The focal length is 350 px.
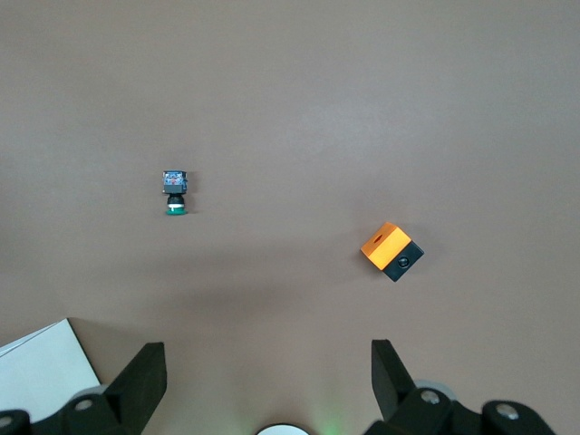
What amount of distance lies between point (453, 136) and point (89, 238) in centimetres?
70.4

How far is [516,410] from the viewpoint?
94 mm

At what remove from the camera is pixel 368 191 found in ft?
2.110

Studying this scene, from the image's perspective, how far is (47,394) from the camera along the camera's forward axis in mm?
571

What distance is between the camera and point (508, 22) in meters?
0.601

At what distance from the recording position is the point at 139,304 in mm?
679

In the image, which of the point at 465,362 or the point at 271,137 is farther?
the point at 465,362

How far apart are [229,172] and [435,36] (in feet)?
1.426

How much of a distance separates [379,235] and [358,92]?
0.839 feet

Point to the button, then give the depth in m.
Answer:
[175, 191], 0.623 m

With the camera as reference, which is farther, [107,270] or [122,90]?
[107,270]

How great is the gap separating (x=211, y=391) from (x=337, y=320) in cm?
29.1

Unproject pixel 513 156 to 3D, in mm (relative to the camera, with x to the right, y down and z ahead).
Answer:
(400, -113, 629)

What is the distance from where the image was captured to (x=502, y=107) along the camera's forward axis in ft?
2.031

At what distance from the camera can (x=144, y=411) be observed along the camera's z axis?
126 mm

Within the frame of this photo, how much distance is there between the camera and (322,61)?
61.6 cm

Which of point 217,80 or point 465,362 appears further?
point 465,362

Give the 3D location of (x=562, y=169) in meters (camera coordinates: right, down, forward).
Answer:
(0.490, -0.089, 0.630)
